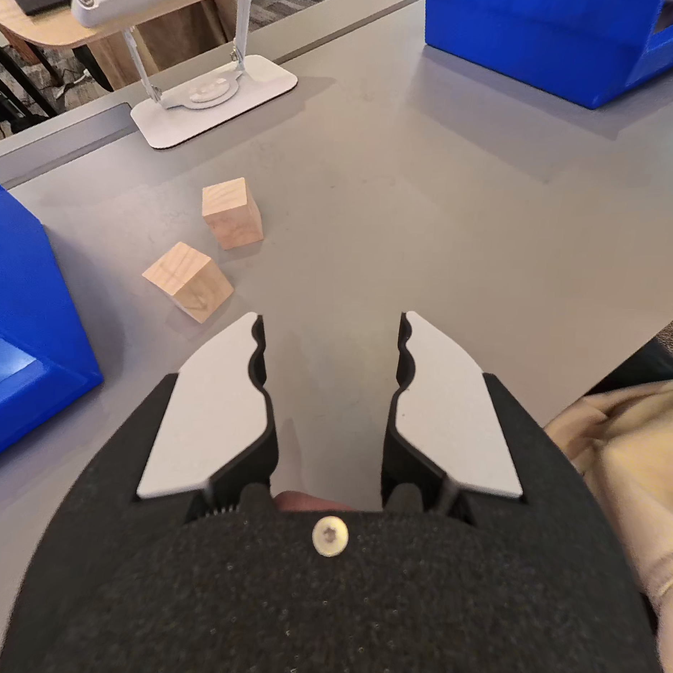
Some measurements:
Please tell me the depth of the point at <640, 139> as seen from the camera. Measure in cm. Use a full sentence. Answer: The distance from the camera to the point at <640, 139> comes out to 26 cm.
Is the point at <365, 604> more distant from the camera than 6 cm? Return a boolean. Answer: False
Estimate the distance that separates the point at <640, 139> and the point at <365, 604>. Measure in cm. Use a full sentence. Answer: In the real scene, the point at <640, 139> and the point at <365, 604> are separated by 41 cm, point to point.
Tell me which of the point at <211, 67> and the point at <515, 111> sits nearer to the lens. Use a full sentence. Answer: Between the point at <211, 67> and the point at <515, 111>, the lens is nearest to the point at <515, 111>.
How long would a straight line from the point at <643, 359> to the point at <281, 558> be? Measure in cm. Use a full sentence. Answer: The real-world distance between the point at <643, 359> and the point at <281, 558> is approximately 43 cm.
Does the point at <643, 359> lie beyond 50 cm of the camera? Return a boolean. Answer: False
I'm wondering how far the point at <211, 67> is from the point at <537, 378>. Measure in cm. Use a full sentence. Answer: The Euclidean distance from the point at <537, 378> to the point at <211, 67> measures 66 cm.
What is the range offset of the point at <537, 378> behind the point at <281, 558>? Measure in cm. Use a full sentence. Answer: How much farther the point at <537, 378> is than the point at <281, 558> from the camera: 13 cm.
